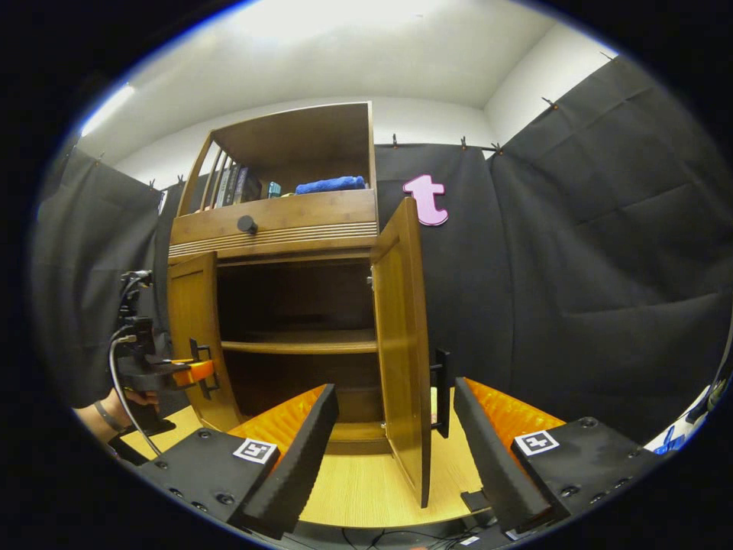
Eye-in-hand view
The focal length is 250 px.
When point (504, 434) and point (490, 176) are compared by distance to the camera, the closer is point (504, 434).
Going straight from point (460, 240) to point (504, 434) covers 127.1 cm.
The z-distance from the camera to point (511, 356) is 108.1 cm.
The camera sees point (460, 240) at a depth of 122.6 cm.
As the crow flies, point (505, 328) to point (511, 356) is 18.9 cm.
